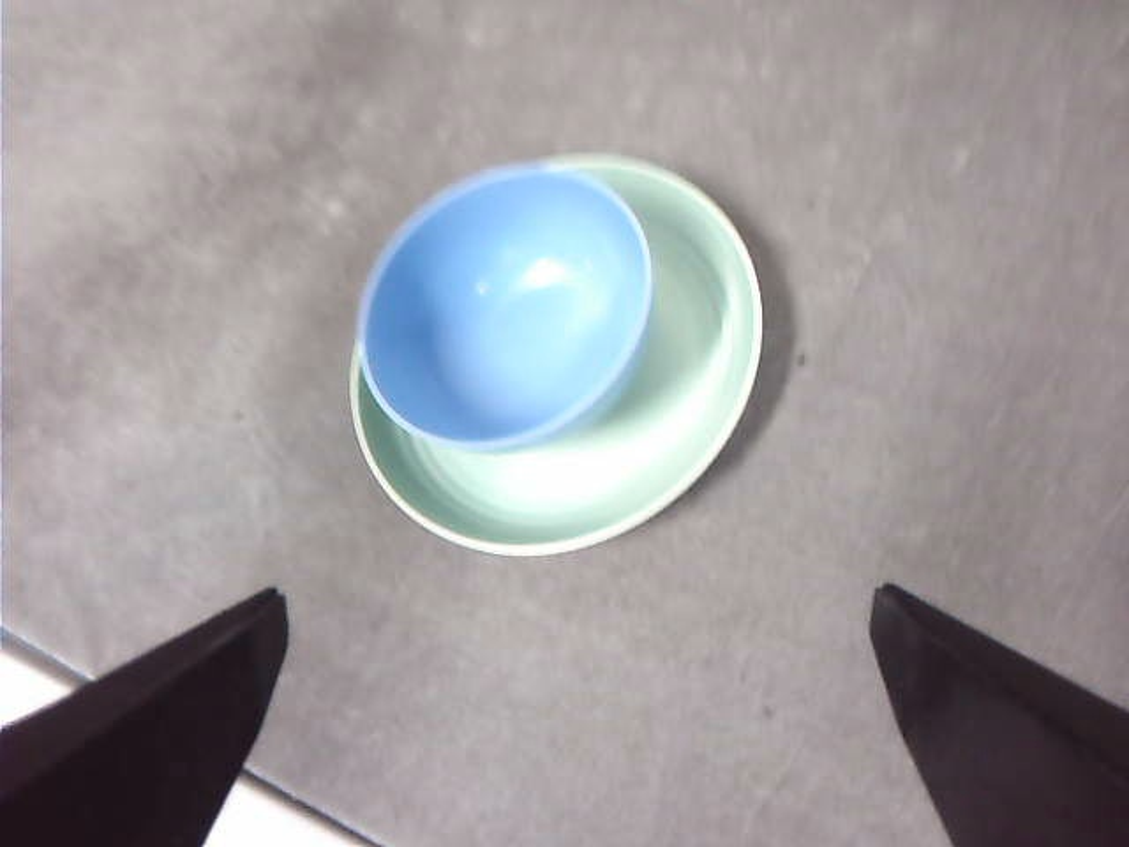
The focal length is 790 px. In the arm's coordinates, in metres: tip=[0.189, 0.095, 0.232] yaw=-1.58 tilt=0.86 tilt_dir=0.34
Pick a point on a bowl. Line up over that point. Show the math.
Bowl: at (507, 306)
Where the gripper would land: (777, 718)
Error right in the image ≈ -0.115 m
Error up in the image ≈ 0.197 m
Image right, in the arm's axes = (cos(yaw), sin(yaw)) = (cos(-1.58), sin(-1.58)) = (-0.009, -1.000)
Image up, in the arm's axes = (-sin(yaw), cos(yaw)) = (1.000, -0.009)
Move = error right × image right + error up × image up = -0.115 × (-0.009, -1.000) + 0.197 × (1.000, -0.009) = (0.198, 0.113) m
Target = tip + move = (0.189, 0.095) + (0.198, 0.113) = (0.387, 0.208) m
Distance to move = √(0.198² + 0.113²) = 0.228 m
Lined up before moving (within 0.02 m)? 0.228 ≥ 0.02, so no
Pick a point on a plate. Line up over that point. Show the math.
Plate: at (688, 406)
Where the gripper would land: (777, 718)
Error right in the image ≈ -0.026 m
Error up in the image ≈ 0.131 m
Image right, in the arm's axes = (cos(yaw), sin(yaw)) = (cos(-1.58), sin(-1.58)) = (-0.009, -1.000)
Image up, in the arm's axes = (-sin(yaw), cos(yaw)) = (1.000, -0.009)
Move = error right × image right + error up × image up = -0.026 × (-0.009, -1.000) + 0.131 × (1.000, -0.009) = (0.131, 0.025) m
Target = tip + move = (0.189, 0.095) + (0.131, 0.025) = (0.320, 0.120) m
Distance to move = √(0.131² + 0.025²) = 0.133 m
Lined up before moving (within 0.02 m)? 0.133 ≥ 0.02, so no
